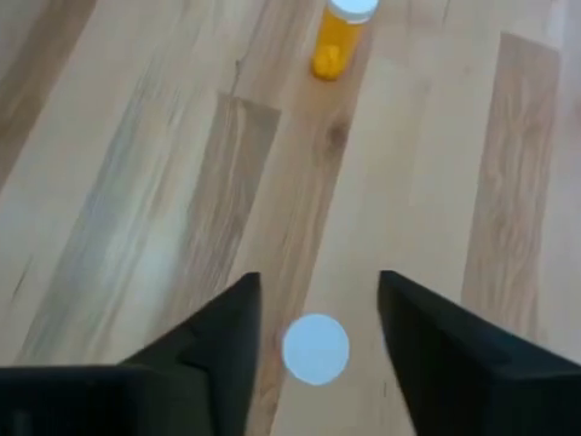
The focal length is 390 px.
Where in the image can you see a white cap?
(316, 349)

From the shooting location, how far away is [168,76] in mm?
244

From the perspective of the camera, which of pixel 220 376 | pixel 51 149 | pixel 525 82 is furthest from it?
pixel 525 82

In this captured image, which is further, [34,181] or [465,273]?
[465,273]

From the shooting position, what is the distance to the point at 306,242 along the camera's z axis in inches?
9.03

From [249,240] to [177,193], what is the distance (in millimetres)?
50

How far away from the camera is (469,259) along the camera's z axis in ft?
0.79

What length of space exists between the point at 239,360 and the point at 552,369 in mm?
52

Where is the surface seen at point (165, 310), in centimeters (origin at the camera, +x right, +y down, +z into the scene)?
(-6.7, 5.0, 20.8)

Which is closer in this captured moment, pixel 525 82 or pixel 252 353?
pixel 252 353

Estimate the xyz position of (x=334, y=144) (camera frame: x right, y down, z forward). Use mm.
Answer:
(28, -46, 248)

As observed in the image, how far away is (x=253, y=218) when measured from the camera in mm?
228

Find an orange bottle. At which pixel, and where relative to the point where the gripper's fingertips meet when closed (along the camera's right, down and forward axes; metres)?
[338, 36], offset (0.019, -0.123, 0.113)

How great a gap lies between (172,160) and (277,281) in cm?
9.4

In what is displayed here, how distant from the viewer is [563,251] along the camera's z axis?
25.1 cm

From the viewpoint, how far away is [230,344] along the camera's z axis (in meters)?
0.07

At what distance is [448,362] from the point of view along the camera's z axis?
2.73 inches

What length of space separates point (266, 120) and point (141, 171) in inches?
3.22

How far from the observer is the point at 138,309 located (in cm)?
20.7
